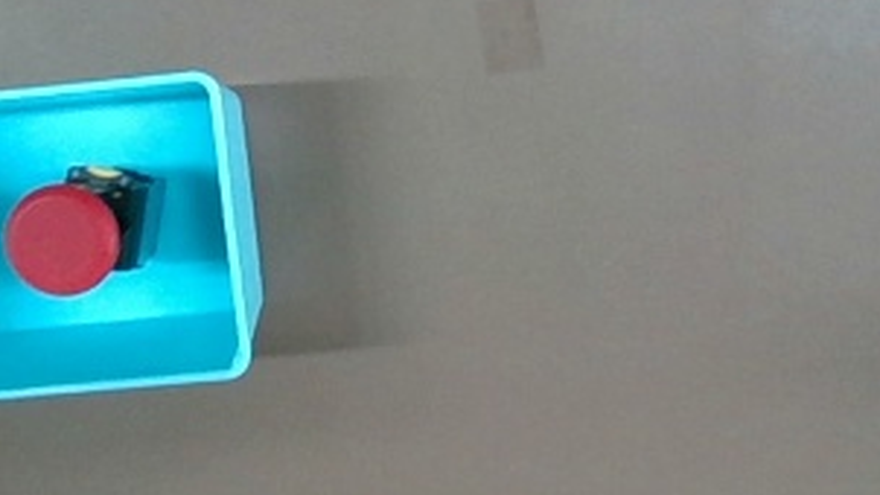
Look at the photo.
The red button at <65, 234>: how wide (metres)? Looks like 0.038 m.
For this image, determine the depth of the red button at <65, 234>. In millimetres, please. Roughly 379 mm.
